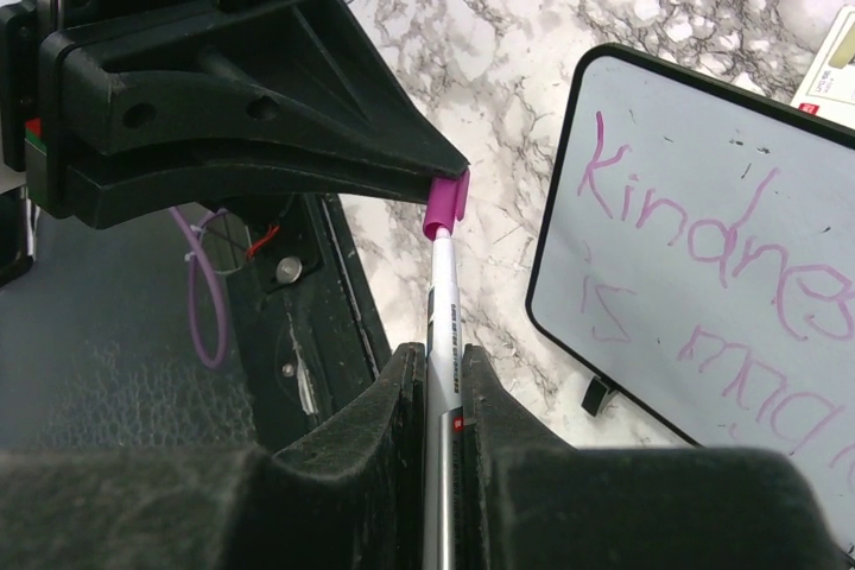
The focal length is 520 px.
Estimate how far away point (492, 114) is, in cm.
50.1
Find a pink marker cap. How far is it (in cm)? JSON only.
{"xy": [447, 196], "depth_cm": 19.3}
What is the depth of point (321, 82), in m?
0.18
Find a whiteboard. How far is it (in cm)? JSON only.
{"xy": [747, 284], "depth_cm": 25.7}
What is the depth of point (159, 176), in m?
0.15
